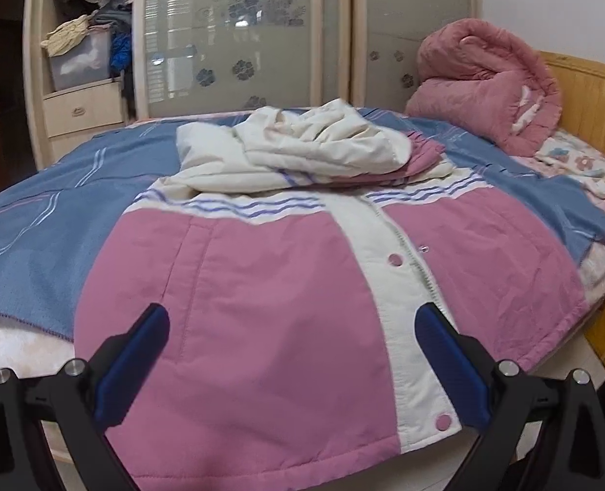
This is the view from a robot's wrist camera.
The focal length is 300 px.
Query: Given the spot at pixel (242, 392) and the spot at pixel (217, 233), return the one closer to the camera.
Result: spot at pixel (242, 392)
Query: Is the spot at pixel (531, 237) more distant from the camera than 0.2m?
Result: Yes.
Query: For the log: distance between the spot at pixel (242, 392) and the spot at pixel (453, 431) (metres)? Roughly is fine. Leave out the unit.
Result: 0.16
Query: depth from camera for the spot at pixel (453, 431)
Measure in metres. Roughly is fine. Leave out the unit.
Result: 0.18
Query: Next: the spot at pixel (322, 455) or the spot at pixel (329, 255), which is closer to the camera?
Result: spot at pixel (322, 455)
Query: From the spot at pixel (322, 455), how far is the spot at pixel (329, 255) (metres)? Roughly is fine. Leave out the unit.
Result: 0.16
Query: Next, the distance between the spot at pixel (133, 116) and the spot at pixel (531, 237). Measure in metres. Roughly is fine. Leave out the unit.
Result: 1.44
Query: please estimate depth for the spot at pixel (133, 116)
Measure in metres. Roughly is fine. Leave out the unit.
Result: 1.10
